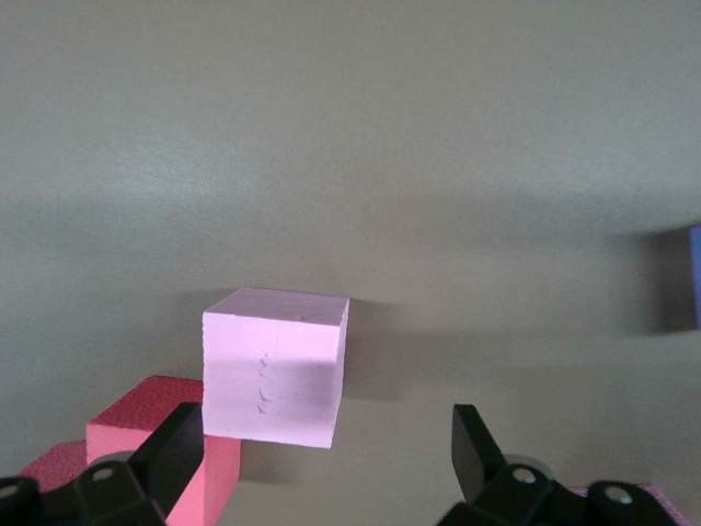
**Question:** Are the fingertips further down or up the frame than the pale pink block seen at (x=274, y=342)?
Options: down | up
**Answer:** down

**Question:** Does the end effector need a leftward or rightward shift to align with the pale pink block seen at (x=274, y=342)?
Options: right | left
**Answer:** left

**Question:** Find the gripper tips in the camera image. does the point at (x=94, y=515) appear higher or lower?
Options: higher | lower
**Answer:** lower

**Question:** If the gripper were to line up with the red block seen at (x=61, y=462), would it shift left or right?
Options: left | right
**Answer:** left

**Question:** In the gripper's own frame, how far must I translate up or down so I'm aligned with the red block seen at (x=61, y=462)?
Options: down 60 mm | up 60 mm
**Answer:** down 60 mm

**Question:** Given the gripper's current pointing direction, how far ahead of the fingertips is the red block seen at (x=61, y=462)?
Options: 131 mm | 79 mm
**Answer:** 79 mm

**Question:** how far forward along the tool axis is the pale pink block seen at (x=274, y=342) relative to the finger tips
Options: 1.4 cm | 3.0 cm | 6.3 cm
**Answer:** 3.0 cm

